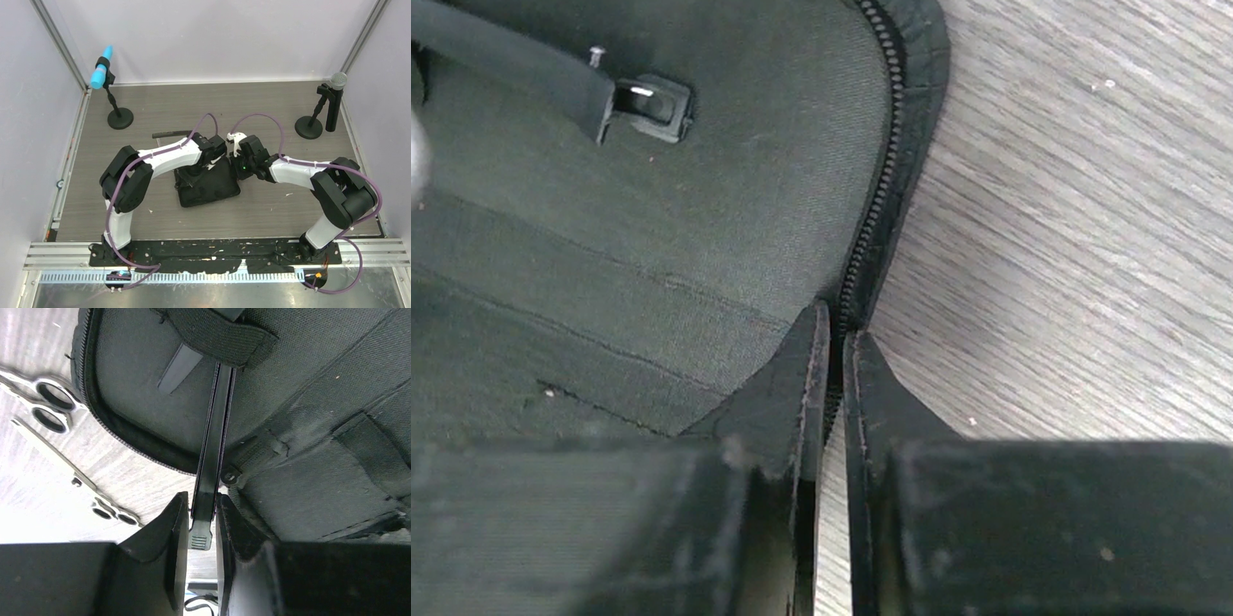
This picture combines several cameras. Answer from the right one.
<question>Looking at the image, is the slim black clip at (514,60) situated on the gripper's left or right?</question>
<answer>left</answer>
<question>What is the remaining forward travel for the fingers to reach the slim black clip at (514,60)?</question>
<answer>47 millimeters</answer>
